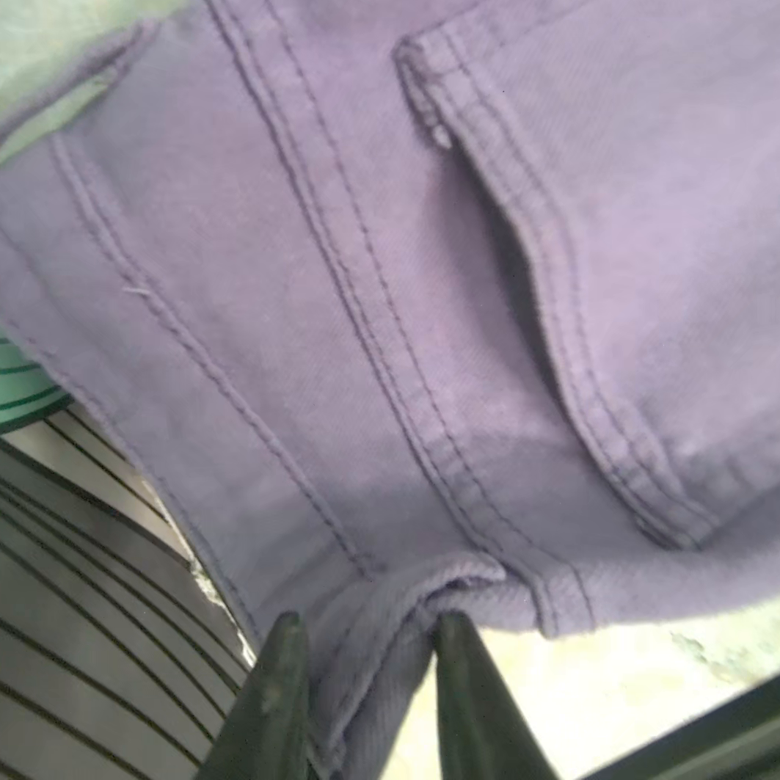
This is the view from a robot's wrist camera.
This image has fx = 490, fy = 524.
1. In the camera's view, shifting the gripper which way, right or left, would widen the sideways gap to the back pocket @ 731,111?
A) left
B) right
A
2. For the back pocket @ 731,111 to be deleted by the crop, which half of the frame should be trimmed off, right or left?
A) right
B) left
A
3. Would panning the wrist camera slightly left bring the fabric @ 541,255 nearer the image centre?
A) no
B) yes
A
